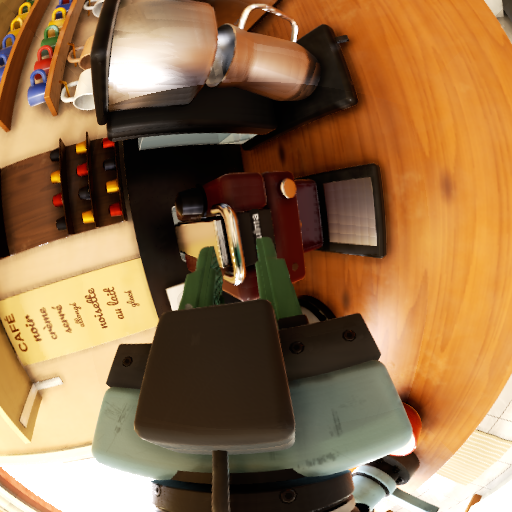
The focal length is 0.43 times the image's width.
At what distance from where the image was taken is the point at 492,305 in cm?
16.2

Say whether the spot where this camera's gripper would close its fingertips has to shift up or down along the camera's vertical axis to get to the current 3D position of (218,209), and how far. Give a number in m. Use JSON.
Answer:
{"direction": "up", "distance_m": 0.038}

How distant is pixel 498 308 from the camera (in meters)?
0.154

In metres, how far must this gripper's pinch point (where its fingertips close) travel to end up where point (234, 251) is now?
0.011

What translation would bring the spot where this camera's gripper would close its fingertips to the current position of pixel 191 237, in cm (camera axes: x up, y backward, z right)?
(2.3, -9.5, -6.3)

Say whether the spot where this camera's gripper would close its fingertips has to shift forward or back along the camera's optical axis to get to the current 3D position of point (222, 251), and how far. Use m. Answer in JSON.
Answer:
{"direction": "forward", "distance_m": 0.035}

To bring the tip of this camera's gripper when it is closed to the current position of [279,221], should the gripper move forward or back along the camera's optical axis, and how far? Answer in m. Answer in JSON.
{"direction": "forward", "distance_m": 0.053}

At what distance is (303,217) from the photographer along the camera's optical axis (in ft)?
1.110

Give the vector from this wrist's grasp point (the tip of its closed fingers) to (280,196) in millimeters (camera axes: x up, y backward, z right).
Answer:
(59, -50, 36)

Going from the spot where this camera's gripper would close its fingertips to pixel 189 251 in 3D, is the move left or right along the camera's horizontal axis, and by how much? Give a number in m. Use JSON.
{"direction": "left", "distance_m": 0.073}

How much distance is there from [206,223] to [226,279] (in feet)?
0.181

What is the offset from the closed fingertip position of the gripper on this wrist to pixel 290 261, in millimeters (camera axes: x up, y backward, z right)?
(-4, -66, 48)

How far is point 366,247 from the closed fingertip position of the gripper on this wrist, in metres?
0.234

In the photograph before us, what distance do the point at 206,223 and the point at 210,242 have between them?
18 millimetres

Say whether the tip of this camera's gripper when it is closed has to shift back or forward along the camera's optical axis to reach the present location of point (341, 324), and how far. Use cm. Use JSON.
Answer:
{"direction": "back", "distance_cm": 8.8}

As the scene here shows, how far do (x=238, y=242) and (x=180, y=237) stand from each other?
6.43 inches

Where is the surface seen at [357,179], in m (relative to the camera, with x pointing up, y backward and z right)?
(0.112, -0.287, 0.148)

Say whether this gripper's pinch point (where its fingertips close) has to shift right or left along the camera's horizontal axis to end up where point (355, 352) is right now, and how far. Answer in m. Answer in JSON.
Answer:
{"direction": "right", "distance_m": 0.043}

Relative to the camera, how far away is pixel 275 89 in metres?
0.258

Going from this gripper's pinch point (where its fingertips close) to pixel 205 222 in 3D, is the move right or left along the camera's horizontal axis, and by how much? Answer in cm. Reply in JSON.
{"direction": "left", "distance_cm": 3.5}
